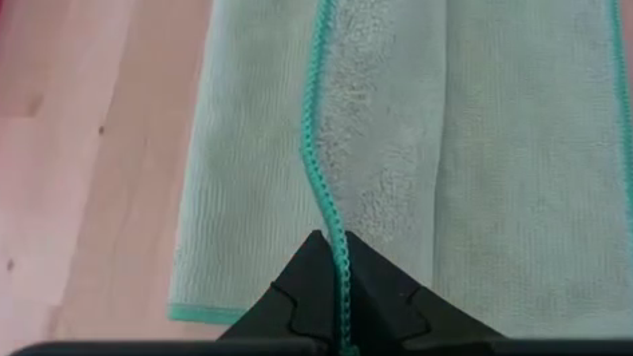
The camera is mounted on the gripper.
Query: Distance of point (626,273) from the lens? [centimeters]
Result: around 16.8 cm
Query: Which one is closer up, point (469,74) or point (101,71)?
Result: point (469,74)
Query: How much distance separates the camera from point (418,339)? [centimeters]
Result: around 5.8 cm
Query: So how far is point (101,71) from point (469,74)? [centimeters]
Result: around 19.5 cm
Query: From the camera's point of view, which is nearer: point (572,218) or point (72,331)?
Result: point (572,218)
